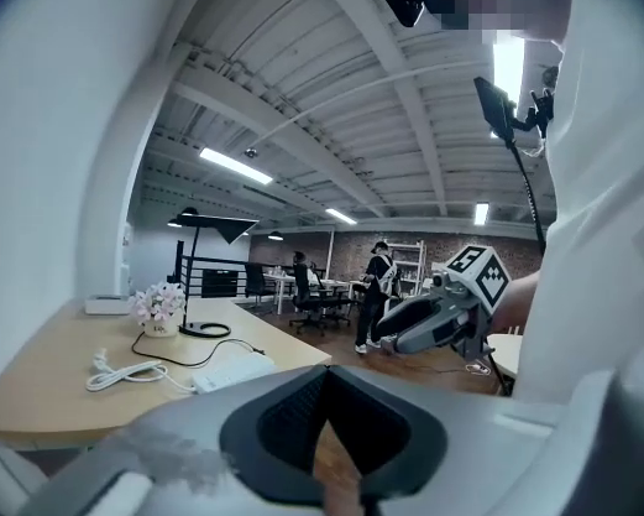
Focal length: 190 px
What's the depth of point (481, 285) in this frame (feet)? 0.6 feet
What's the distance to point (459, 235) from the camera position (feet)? 12.6 feet
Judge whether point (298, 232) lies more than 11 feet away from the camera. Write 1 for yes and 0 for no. 1
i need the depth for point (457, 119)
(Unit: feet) 5.3 feet
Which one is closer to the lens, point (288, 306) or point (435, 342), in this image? Point (435, 342)
